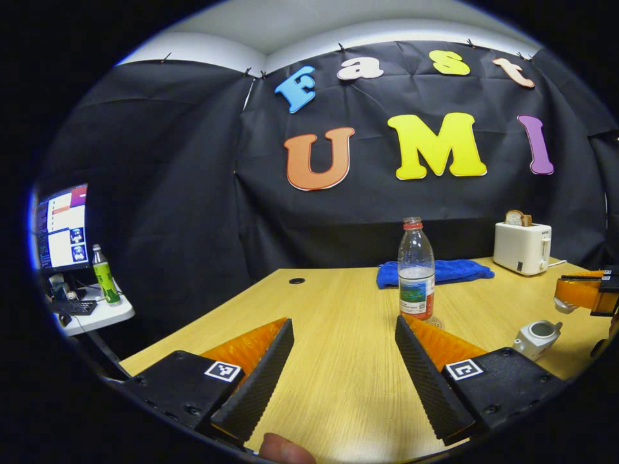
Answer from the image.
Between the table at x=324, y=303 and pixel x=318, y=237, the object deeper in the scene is pixel x=318, y=237.
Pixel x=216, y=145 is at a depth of 78.1 centimetres.
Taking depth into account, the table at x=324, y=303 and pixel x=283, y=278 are 24.2 centimetres apart.
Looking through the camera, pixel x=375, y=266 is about 65.9 centimetres away.
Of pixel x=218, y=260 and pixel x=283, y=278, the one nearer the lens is pixel x=283, y=278.
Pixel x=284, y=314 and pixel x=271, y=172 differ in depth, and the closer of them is pixel x=284, y=314.
